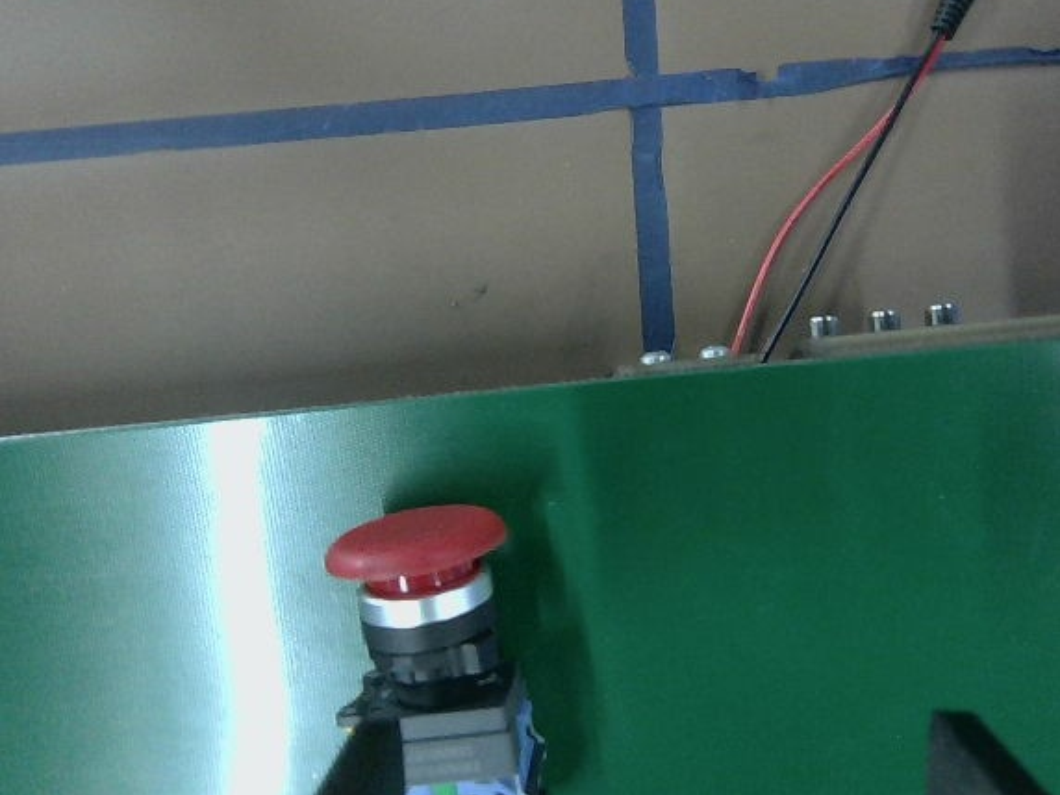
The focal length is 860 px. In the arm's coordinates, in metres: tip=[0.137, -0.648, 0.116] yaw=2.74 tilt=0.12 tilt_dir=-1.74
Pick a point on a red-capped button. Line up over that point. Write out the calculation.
Red-capped button: at (421, 553)
Spot straight below the gripper: (652, 661)
Gap right in the picture ≈ -0.050 m
Gap up in the picture ≈ 0.031 m
Picture right, in the arm's axes = (cos(yaw), sin(yaw)) = (cos(2.74), sin(2.74)) = (-0.920, 0.391)
Picture up, in the arm's axes = (-sin(yaw), cos(yaw)) = (-0.391, -0.920)
Move = gap right * picture right + gap up * picture up = -0.050 * (-0.920, 0.391) + 0.031 * (-0.391, -0.920) = (0.034, -0.048) m
Goal = tip + move = (0.137, -0.648) + (0.034, -0.048) = (0.171, -0.696) m
Length of the move = sqrt(0.034^2 + (-0.048)^2) = 0.059 m
Already lined up (within 0.02 m)? 0.059 >= 0.02, so no
